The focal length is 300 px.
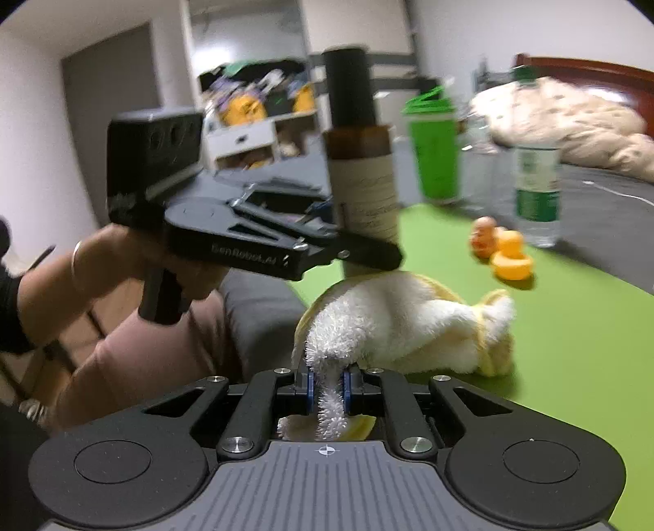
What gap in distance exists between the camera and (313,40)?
1.851 meters

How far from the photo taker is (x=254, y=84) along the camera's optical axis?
2022mm

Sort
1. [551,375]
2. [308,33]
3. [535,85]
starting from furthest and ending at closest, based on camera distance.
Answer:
[308,33]
[535,85]
[551,375]

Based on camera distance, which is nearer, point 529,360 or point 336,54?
point 336,54

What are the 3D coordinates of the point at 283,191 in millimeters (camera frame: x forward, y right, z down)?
(225, -33, -70)

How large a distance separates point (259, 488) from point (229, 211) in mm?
157

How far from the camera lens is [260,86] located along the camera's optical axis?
2025 millimetres

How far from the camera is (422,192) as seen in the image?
49.5 cm

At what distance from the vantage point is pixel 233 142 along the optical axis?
210.8cm

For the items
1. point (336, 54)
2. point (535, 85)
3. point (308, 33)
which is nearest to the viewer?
point (336, 54)

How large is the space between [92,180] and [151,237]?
2.875 meters

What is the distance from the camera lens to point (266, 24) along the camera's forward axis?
1994 millimetres

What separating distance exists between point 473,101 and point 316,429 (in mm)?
1522

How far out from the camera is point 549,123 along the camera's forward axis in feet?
0.802

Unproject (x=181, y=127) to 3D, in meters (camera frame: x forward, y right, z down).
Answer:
(0.176, -0.101, -0.109)

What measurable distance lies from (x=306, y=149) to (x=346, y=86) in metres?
2.602

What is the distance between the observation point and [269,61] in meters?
2.069

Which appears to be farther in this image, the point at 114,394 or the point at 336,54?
the point at 114,394

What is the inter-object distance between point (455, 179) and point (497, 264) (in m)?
0.250

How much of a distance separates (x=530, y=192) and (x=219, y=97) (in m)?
2.444

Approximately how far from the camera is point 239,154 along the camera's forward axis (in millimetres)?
2257

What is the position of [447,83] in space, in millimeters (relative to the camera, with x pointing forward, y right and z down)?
(374, 190, -311)

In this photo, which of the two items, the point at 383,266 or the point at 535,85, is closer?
the point at 383,266
